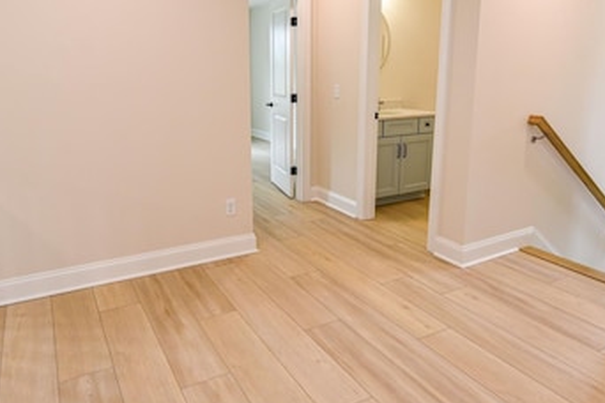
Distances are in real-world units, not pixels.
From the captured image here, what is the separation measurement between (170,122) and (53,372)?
1.53 metres

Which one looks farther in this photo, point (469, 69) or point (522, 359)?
point (469, 69)

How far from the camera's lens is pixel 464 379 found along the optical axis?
213 cm

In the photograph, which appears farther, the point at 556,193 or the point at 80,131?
the point at 556,193

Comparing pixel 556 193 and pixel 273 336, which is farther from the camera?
pixel 556 193

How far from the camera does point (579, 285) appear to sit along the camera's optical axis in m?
2.99

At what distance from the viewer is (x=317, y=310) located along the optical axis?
2670 mm

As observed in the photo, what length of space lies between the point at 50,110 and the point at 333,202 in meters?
2.72

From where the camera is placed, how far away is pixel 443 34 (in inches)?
119

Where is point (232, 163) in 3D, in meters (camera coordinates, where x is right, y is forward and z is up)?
(-0.51, 3.19, 0.29)

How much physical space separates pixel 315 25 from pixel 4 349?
3.51m

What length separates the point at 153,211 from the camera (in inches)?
117

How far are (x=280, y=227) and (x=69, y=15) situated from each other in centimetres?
231

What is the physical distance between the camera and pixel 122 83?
265cm

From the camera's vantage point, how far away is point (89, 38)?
249 centimetres

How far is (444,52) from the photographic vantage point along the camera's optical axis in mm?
3033

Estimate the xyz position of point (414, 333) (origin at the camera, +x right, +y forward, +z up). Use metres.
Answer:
(0.58, 2.47, -0.67)

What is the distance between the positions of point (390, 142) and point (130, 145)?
8.19ft

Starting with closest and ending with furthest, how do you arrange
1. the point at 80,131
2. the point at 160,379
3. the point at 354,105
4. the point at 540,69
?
the point at 160,379, the point at 80,131, the point at 540,69, the point at 354,105

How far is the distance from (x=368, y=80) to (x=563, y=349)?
237 centimetres

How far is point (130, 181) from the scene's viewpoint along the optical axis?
284cm

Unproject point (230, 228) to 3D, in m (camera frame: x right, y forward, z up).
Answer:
(-0.53, 3.31, -0.18)

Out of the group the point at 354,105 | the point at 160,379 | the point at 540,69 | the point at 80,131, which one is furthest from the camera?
the point at 354,105
